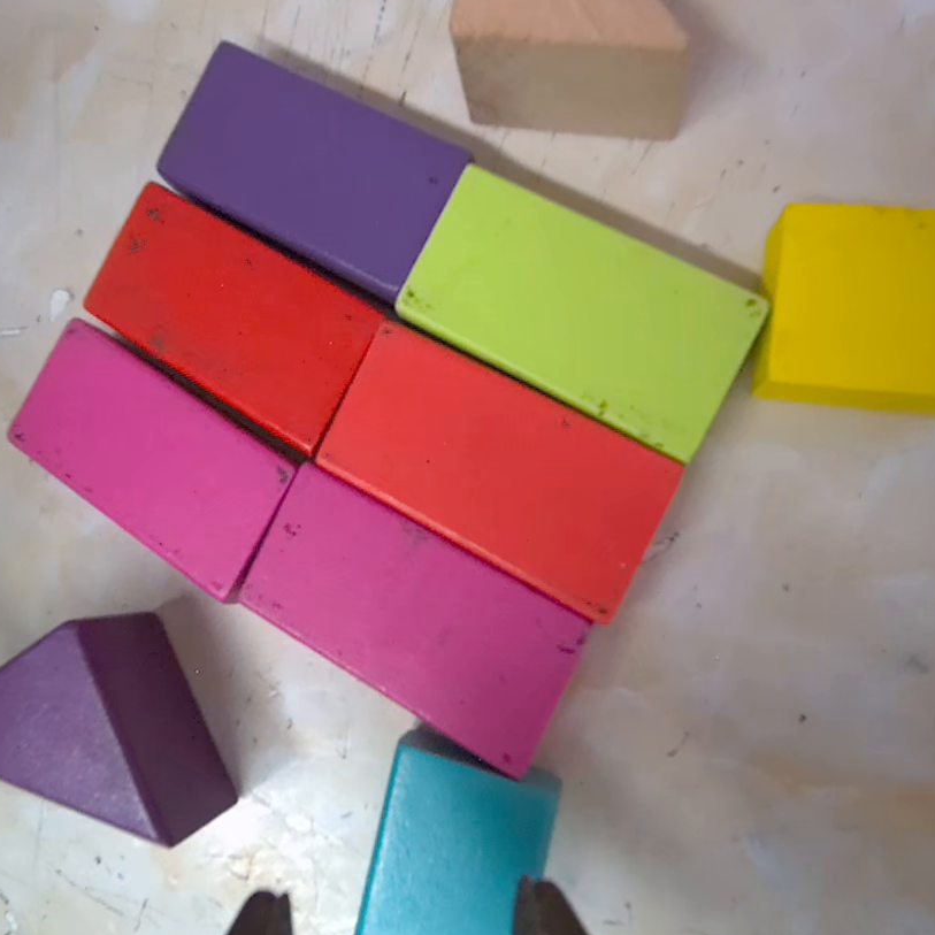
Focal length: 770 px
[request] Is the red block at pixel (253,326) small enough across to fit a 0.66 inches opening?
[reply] no
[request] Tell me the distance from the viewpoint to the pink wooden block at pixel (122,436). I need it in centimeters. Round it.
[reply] It's 16 centimeters away.
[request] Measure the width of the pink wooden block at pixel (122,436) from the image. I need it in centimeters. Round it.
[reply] 3 centimeters wide.
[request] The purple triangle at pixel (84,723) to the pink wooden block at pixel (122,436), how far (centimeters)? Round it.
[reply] approx 5 centimeters
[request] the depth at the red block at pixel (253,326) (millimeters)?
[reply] Roughly 155 millimeters from the viewpoint.
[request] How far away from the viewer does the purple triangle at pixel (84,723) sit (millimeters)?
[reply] Estimated at 137 millimeters.
